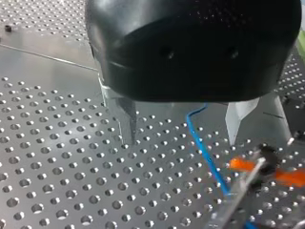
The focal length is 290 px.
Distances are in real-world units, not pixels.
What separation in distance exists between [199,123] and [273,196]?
118 mm

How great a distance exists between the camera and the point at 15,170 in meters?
0.258

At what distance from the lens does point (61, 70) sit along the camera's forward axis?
388 mm

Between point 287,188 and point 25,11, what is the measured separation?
0.476 metres

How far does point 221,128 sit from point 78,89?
0.184 metres

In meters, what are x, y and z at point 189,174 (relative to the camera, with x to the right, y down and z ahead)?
(0.037, 0.060, 0.289)

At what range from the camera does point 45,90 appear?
35.0 cm

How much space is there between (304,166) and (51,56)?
35.4cm

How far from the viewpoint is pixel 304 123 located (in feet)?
1.291

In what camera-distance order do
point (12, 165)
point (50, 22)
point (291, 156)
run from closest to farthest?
point (12, 165)
point (291, 156)
point (50, 22)

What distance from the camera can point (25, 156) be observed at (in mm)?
270

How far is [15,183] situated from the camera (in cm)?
24.7

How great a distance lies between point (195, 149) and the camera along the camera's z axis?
319 mm

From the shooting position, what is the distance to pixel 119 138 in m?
0.313

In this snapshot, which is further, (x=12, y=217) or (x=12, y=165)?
(x=12, y=165)

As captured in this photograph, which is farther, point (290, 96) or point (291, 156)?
point (290, 96)

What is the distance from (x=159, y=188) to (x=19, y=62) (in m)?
0.252

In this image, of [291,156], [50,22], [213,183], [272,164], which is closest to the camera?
[272,164]

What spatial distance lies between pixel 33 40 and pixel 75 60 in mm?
75

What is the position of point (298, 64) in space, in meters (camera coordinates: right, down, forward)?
(0.281, -0.096, 0.552)

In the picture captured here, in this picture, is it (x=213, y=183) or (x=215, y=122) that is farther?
(x=215, y=122)

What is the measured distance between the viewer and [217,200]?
27.3 centimetres

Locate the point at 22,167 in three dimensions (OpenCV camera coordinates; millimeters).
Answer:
(-115, 47, 261)
